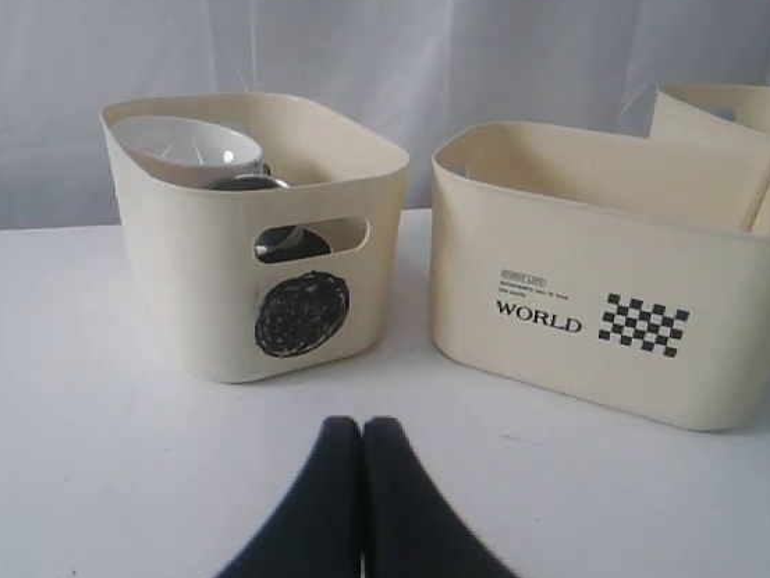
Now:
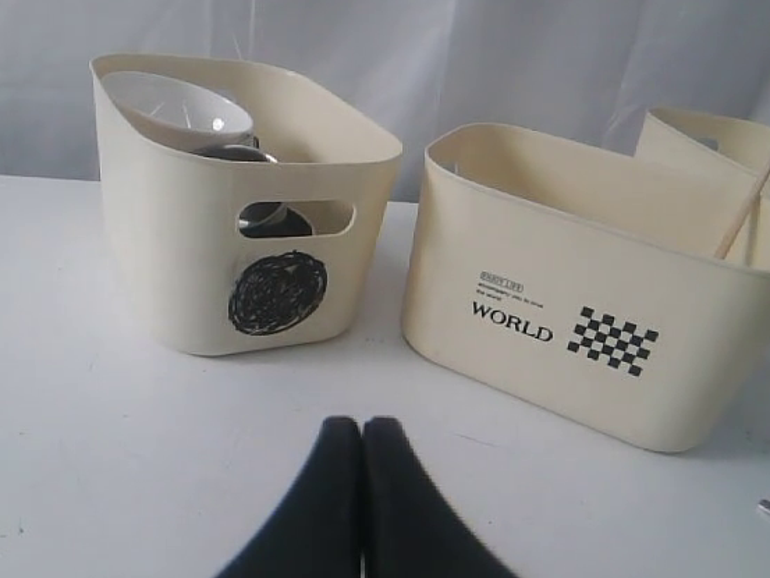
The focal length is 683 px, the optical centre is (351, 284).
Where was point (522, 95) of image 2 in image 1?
[528, 89]
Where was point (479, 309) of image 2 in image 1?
[504, 308]
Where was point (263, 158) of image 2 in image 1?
[273, 184]
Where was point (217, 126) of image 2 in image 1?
[228, 158]
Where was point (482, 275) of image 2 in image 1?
[503, 273]
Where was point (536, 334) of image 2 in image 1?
[565, 326]
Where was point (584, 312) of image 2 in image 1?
[610, 299]
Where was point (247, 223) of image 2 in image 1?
[264, 249]
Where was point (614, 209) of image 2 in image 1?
[632, 192]
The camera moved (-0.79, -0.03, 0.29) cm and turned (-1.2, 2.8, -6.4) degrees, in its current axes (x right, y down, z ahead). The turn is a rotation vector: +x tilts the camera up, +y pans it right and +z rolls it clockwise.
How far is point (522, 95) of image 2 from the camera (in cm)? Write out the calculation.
Same point in image 1: (528, 89)
Lens distortion: small
Without the rotation = (528, 89) rotated by (1.2, -2.8, 6.4) degrees = (515, 95)
Shift in x = 515 - 522 = -7 px, too small to triangulate
Estimated depth ≈ 81.2 cm
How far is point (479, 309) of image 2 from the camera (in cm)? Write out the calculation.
Same point in image 1: (504, 308)
Lens distortion: small
Without the rotation = (504, 308) rotated by (1.2, -2.8, 6.4) degrees = (466, 308)
Shift in x = 466 - 479 = -13 px
Pixels from centre = 466 - 351 = 115 px
Depth = (focal length × move right - pixels from centre × move ahead) / shift = (683 × (-0.79) - 115 × 0.29) / (-13) = (-539.57 - 33.35) / (-13) = -572.92 / (-13) = 44.1 cm
